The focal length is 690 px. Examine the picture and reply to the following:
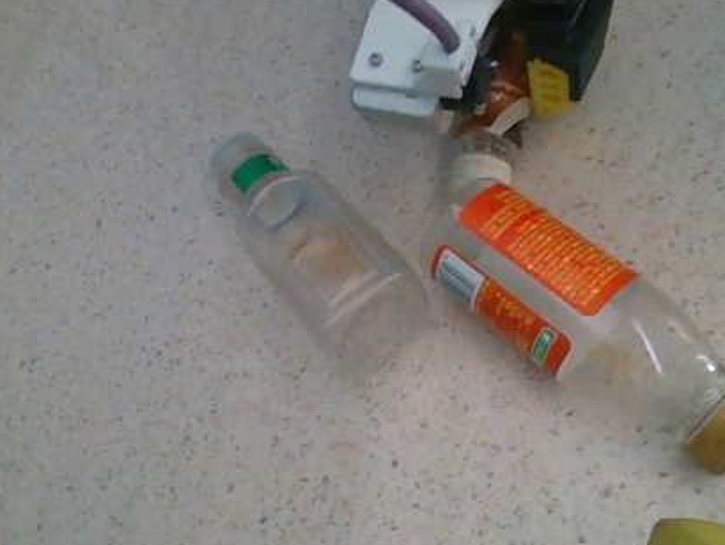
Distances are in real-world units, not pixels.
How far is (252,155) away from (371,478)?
0.629 feet

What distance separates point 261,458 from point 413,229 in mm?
152

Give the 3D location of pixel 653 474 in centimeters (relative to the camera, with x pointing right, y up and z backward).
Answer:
(12.6, -8.8, -30.7)

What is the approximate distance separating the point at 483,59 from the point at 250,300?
19.1 centimetres

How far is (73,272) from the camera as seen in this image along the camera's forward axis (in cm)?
45.9

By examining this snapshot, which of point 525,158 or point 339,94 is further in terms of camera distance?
point 339,94

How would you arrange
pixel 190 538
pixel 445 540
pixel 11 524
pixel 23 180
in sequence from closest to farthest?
pixel 445 540, pixel 190 538, pixel 11 524, pixel 23 180

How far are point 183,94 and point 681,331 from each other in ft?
1.21

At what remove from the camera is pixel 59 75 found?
1.832ft

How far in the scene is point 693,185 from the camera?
0.36 metres

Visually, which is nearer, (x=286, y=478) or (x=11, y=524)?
(x=286, y=478)

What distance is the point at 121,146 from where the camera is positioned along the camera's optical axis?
1.636 ft

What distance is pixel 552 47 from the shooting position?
322mm

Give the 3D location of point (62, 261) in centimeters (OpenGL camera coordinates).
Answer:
(-21.0, 0.8, -46.7)

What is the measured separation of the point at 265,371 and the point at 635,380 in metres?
0.19

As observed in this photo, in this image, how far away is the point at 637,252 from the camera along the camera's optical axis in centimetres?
35.3

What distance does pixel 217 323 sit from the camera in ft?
1.34

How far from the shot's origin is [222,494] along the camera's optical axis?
35.9cm

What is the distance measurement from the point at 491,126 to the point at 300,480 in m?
0.21

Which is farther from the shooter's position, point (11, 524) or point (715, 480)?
point (11, 524)

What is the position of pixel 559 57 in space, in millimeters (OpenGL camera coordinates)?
(89, 98, -326)

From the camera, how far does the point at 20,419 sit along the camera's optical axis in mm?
419

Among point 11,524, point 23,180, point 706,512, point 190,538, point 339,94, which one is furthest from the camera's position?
point 23,180
